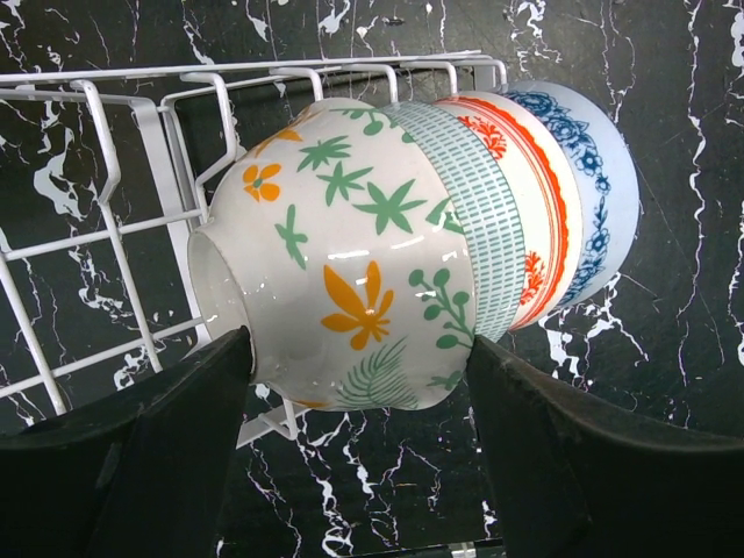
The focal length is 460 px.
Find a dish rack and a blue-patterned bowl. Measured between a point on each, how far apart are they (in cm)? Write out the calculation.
Dish rack: at (181, 197), depth ≈ 28.5 cm
Blue-patterned bowl: at (593, 144), depth ≈ 18.3 cm
Gap across the image ≈ 20.7 cm
Depth gap = 28.5 − 18.3 = 10.2 cm
Distance = √(gap across the image² + depth gap²) = √(20.7² + 10.2²) = 23.1 cm
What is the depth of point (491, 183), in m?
0.15
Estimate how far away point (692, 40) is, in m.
0.26
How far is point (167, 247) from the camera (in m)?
0.31
